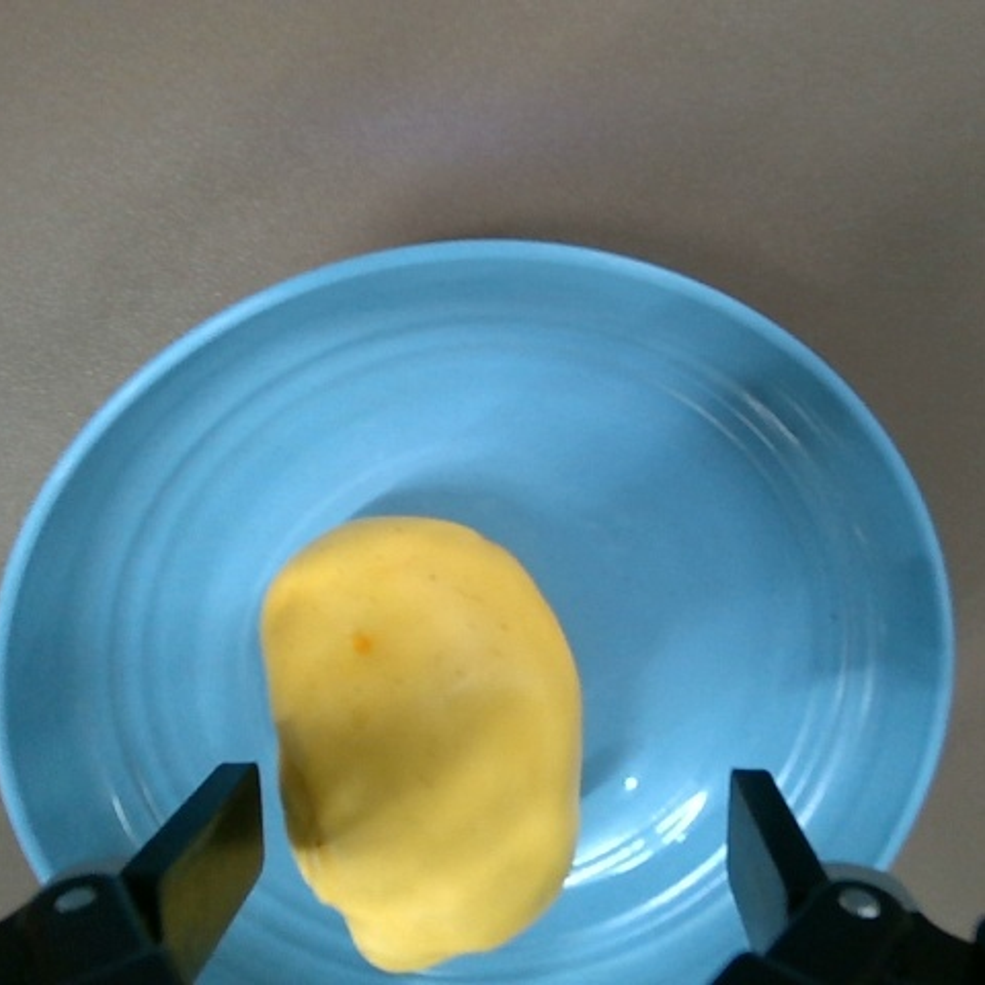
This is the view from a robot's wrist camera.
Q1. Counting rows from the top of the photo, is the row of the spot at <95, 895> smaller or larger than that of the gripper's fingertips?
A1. Larger

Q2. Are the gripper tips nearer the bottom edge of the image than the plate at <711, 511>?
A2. Yep

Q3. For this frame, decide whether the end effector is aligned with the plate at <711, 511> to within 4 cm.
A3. Nope

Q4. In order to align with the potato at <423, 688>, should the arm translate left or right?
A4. left

